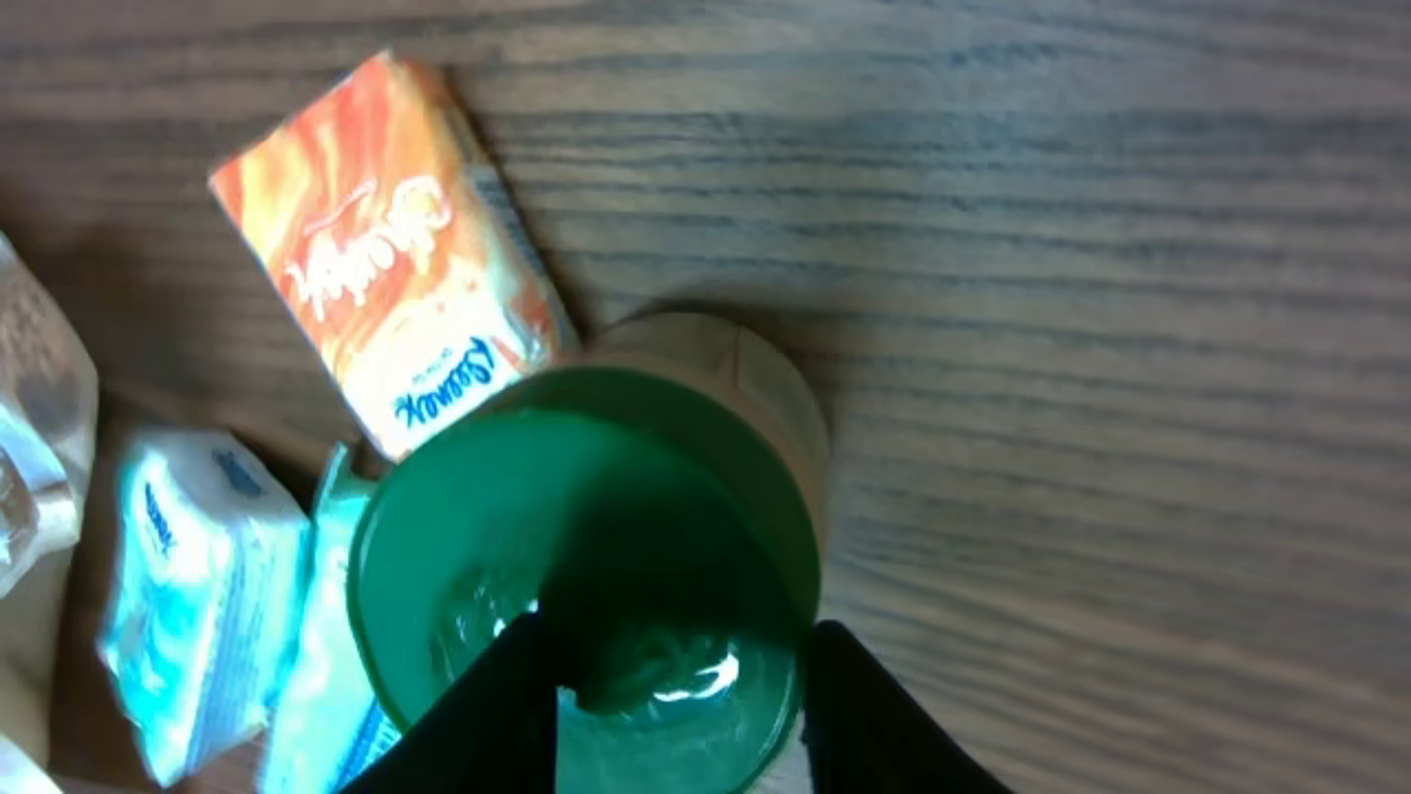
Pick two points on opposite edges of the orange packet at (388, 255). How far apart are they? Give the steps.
Actual size ≈ 5.4 cm
Endpoints: (293, 317), (501, 184)
Apparent size = √((501 - 293)² + (317 - 184)²) = 247 px
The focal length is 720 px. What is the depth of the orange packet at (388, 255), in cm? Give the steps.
Distance from the camera = focal length × actual size / apparent size = 720 × 5.4 / 247 = 15.7 cm
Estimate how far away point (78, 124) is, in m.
0.186
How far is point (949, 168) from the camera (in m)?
0.151
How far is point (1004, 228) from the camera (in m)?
0.152
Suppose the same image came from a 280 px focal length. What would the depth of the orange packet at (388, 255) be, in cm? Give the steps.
Distance from the camera = focal length × actual size / apparent size = 280 × 5.4 / 247 = 6.1 cm
